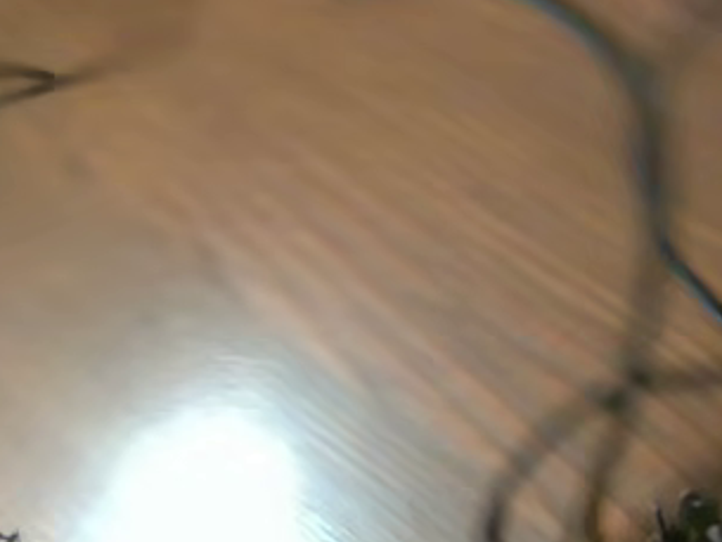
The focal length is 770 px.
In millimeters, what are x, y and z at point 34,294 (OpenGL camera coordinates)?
(-160, -11, -361)

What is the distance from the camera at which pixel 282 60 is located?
33.4cm

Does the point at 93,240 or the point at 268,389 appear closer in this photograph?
the point at 268,389

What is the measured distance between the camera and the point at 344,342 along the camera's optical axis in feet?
1.066

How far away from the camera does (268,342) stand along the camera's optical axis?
0.333 m

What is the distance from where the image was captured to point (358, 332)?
0.324 meters

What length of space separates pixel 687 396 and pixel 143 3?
0.283 m

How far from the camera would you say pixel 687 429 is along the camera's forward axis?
29.5 centimetres

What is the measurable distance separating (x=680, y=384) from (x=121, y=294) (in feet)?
0.778

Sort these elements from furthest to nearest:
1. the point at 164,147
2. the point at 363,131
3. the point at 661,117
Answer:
the point at 164,147
the point at 363,131
the point at 661,117

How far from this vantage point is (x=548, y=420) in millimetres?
306

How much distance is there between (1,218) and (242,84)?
141 mm

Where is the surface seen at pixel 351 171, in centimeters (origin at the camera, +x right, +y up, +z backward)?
(-0.5, 4.1, -32.6)

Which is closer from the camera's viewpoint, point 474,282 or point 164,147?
point 474,282

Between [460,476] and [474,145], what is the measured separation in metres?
0.133

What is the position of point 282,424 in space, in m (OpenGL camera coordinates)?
(-0.034, -0.067, -0.331)

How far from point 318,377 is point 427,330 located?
51 mm

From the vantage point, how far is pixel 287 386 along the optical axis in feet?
1.084

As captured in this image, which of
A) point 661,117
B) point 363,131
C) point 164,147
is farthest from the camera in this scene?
point 164,147

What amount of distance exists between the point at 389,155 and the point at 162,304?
12.2cm

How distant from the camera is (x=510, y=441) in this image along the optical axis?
30.9 centimetres

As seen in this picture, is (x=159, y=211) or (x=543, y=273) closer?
(x=543, y=273)

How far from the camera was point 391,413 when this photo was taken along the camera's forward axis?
0.320 m
